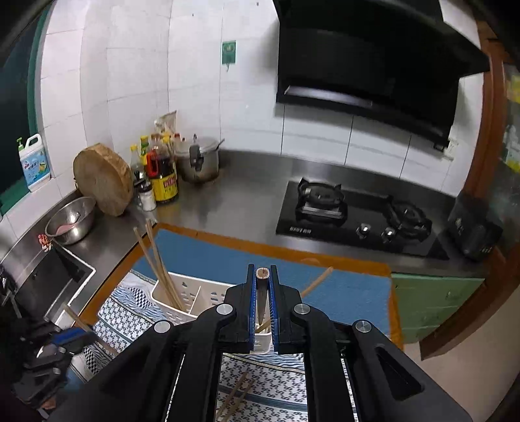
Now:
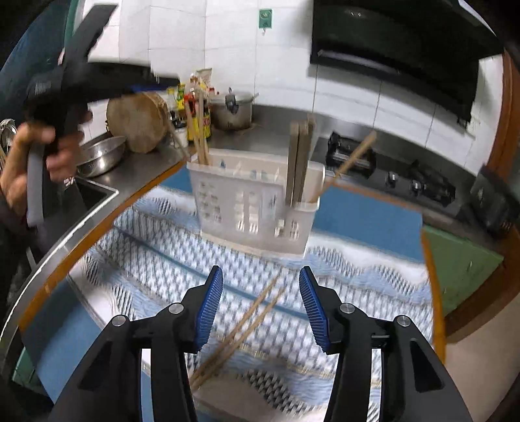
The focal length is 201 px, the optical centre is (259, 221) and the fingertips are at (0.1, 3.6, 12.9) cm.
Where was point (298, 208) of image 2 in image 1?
[258, 334]
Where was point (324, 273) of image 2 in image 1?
[286, 367]
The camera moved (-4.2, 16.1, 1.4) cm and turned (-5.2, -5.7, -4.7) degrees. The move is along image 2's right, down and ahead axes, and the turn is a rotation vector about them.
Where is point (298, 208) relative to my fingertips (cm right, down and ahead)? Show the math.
Match in image 1: (258, 334)
Lens distortion: too large to triangulate
Depth ~ 26.0 cm
Right of the camera ~ 5.2 cm
Down from the camera ~ -1.6 cm
Offset = (right, down, depth) - fingertips = (5.2, -1.6, 26.0) - (0.1, 3.6, 12.9) = (5.1, -5.2, 13.1) cm
Would closing now pinch that exact spot? no
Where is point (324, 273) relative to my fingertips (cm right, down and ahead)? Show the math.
Match in image 1: (286, 367)
Lens distortion: too large to triangulate
Depth ~ 30.3 cm
Right of the camera ~ 10.5 cm
Down from the camera ~ 8.4 cm
Offset = (right, down, depth) - fingertips = (10.5, 8.4, 30.3) - (0.1, 3.6, 12.9) = (10.4, 4.8, 17.4) cm
Would closing now pinch that exact spot? no
